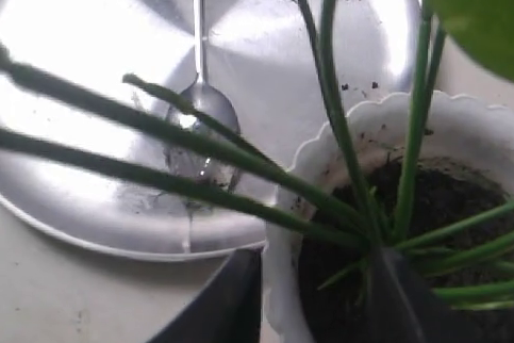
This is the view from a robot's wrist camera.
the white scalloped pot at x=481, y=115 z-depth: 20 cm.
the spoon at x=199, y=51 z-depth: 30 cm.
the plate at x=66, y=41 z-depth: 29 cm.
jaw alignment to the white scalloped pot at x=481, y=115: 6 cm to the right / 1 cm up.
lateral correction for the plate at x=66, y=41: Left.
